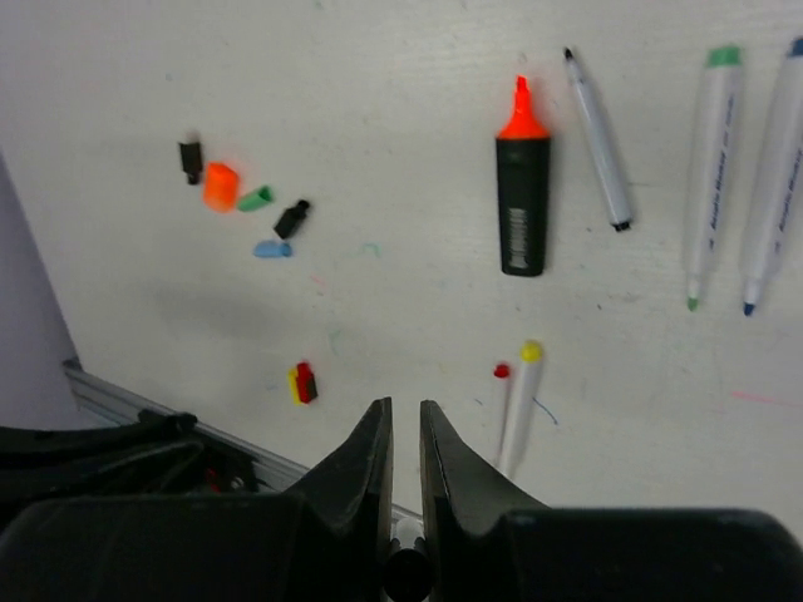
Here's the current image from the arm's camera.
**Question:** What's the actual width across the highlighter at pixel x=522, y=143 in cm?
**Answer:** around 2.5cm

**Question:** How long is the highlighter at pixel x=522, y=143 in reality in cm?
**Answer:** around 9.8cm

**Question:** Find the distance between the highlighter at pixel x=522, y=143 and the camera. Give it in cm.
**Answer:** around 23.6cm

